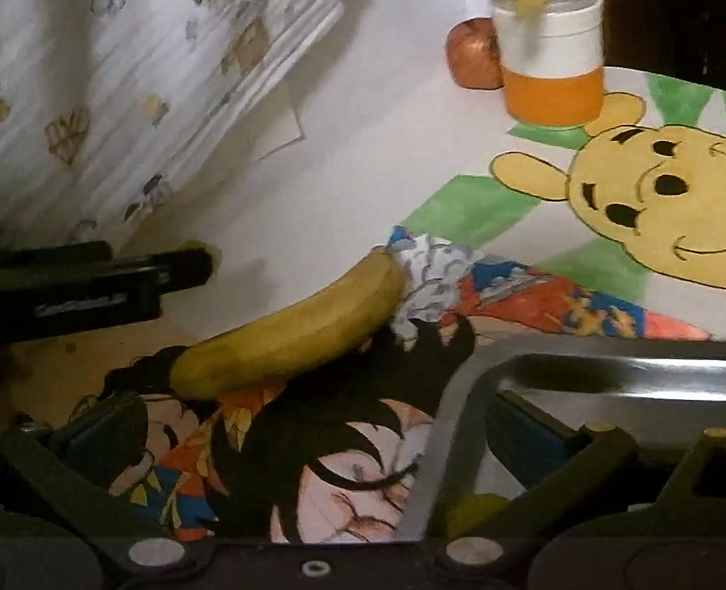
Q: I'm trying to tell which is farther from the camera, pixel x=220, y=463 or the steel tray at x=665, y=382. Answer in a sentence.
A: Of the pair pixel x=220, y=463 and the steel tray at x=665, y=382, the one farther out is pixel x=220, y=463.
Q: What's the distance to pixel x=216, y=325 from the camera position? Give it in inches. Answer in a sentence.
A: The z-distance from the camera to pixel x=216, y=325 is 12 inches.
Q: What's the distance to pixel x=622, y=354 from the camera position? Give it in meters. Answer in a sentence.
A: Seen from the camera, pixel x=622, y=354 lies at a depth of 0.21 meters.
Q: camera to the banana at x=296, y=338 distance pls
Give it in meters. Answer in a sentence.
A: The z-distance from the camera to the banana at x=296, y=338 is 0.25 meters.
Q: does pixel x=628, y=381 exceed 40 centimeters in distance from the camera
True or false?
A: false
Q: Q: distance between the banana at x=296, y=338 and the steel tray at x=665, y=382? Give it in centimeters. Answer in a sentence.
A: From the banana at x=296, y=338 to the steel tray at x=665, y=382 it is 17 centimeters.
